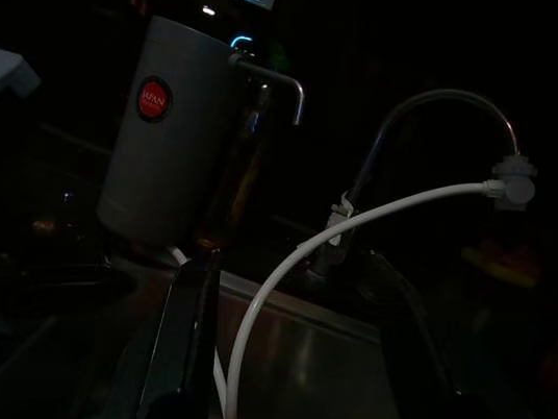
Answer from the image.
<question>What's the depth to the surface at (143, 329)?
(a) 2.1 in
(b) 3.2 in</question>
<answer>(b) 3.2 in</answer>
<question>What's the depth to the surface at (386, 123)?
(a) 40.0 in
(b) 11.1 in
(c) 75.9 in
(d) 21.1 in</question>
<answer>(d) 21.1 in</answer>
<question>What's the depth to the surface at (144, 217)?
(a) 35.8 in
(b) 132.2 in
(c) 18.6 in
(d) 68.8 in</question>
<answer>(c) 18.6 in</answer>
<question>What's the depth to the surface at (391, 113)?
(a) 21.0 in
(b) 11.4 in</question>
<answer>(a) 21.0 in</answer>
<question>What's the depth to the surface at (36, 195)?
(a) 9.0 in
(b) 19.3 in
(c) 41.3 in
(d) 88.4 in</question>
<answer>(b) 19.3 in</answer>
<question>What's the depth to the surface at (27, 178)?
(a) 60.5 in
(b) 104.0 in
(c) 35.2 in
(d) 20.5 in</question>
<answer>(d) 20.5 in</answer>
